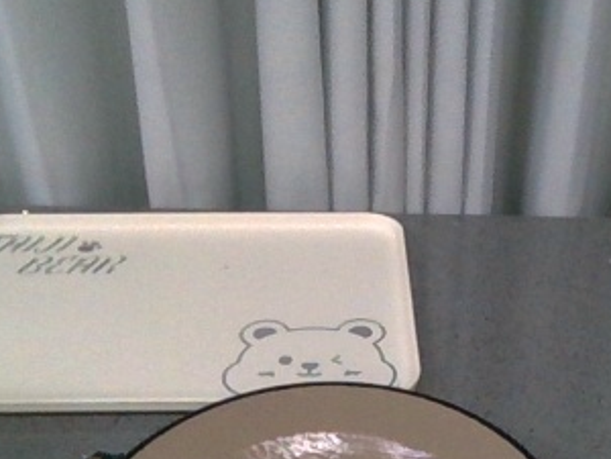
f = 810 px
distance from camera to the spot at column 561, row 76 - 68.9 centimeters
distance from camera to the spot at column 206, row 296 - 62.8 centimeters
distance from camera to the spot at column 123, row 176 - 80.4 centimeters
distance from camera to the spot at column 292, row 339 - 56.7 centimeters
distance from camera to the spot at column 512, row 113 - 73.0 centimeters
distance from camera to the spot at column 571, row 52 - 67.5 centimeters
